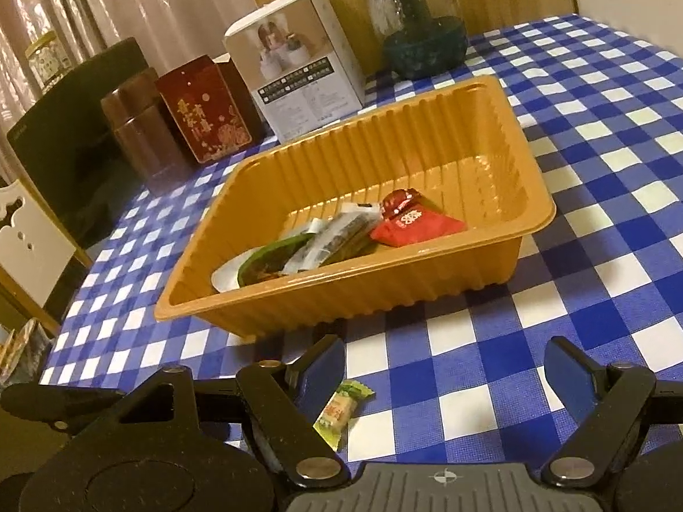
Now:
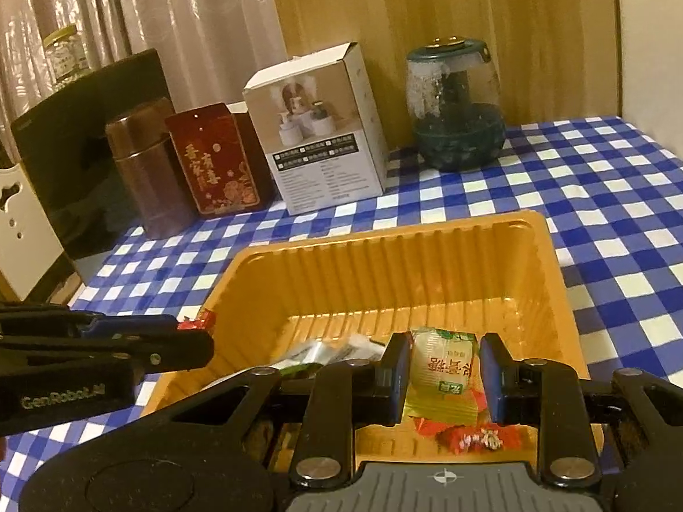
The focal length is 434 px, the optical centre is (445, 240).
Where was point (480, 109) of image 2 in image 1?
[440, 20]
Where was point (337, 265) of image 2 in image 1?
[324, 156]
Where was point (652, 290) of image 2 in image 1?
[610, 132]
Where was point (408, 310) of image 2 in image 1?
[392, 183]
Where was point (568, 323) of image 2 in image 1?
[518, 138]
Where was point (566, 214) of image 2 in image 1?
[528, 90]
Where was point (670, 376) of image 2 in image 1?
[633, 192]
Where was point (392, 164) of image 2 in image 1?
[369, 85]
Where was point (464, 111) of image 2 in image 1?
[424, 21]
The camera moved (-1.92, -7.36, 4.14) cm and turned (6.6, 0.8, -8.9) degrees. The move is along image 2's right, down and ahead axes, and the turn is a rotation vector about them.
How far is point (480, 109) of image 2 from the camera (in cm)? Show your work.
Match in image 1: (440, 20)
Lens distortion: too large to triangulate
Depth ≈ 52.4 cm
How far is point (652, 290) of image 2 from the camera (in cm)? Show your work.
Match in image 1: (610, 132)
Lens distortion: too large to triangulate
Depth ≈ 33.3 cm
